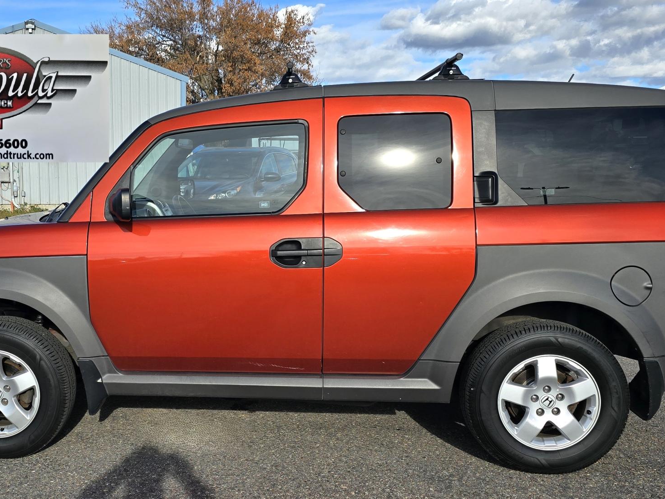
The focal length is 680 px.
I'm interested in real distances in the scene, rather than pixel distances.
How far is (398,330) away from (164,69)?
1933 centimetres

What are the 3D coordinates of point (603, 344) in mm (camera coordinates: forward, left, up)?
(3490, -1368, -481)

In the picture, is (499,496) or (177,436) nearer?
(499,496)

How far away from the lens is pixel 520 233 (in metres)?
3.31

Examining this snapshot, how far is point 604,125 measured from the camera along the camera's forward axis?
3436 millimetres

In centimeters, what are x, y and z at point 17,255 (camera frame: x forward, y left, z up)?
(344, 162, -3)

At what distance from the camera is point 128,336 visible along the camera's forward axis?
346 centimetres

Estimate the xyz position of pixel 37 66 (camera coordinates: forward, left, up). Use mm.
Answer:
(17518, 7712, 4783)

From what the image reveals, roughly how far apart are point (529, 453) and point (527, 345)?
21.3 inches

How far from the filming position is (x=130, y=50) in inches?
1535

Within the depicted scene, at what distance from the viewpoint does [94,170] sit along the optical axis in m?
20.3

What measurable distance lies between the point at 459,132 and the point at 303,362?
55.0 inches

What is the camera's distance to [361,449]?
3.62 m

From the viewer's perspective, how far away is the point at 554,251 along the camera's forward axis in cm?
331

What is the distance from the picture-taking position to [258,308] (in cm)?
337

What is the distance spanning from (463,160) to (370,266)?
27.7 inches

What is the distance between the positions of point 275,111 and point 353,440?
1.83 m

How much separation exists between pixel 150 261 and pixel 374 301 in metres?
1.13

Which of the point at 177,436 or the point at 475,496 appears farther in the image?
the point at 177,436

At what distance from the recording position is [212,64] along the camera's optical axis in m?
37.9
